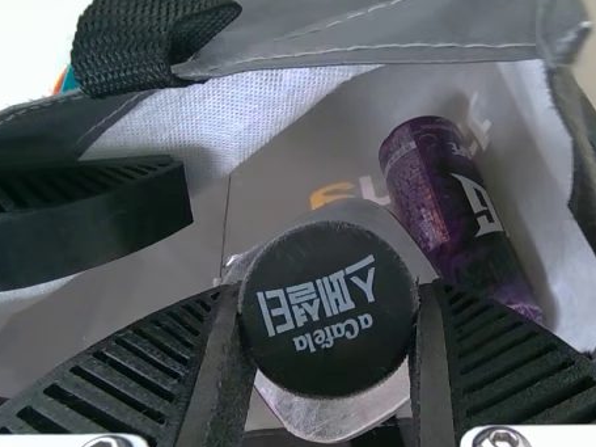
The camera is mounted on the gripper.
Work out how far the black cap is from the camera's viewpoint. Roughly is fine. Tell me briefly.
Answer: The depth is 11cm.
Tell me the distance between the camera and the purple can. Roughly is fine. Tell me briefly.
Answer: About 27cm from the camera.
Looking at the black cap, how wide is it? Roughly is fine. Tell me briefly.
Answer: I'd estimate 4cm.
